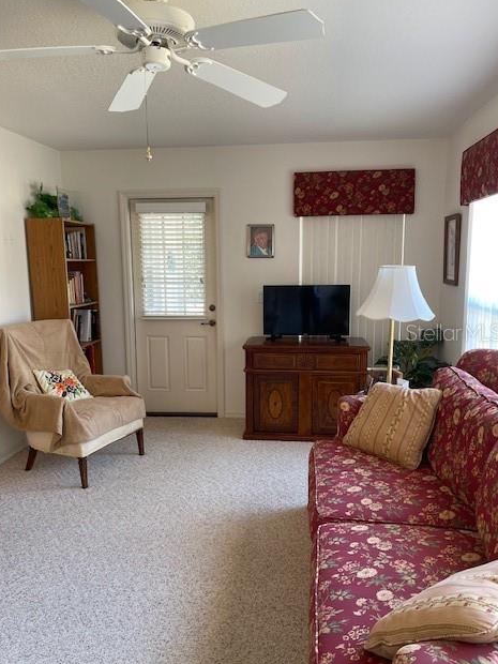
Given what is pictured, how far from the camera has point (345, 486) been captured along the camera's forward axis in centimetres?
204

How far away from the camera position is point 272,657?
1737mm

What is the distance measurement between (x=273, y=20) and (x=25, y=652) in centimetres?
238

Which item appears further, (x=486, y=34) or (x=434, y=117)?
(x=434, y=117)

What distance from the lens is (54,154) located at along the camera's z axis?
4213 millimetres

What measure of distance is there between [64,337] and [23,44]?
212 cm

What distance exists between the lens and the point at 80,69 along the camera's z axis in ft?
7.96

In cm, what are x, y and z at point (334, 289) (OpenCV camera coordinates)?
(74, -36, 398)

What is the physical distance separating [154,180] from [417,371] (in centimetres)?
284

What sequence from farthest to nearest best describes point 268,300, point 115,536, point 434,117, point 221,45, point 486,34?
point 268,300, point 434,117, point 115,536, point 486,34, point 221,45

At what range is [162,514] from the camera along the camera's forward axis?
275 centimetres

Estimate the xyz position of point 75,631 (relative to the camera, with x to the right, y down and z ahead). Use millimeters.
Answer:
(-698, 1204, 1867)

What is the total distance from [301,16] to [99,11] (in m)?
0.60

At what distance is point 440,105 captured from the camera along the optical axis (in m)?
3.04

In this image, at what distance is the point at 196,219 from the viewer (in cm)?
431

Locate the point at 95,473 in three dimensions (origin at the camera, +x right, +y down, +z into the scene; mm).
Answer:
(-1077, 998, 3265)

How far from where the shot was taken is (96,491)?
3029 millimetres

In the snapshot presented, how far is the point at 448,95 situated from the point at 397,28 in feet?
3.38

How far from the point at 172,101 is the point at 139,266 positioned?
1812 mm

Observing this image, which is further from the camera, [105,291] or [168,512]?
[105,291]

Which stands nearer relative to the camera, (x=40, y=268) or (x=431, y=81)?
(x=431, y=81)

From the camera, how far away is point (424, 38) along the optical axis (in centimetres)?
209

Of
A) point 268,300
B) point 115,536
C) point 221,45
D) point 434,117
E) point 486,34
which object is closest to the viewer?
point 221,45
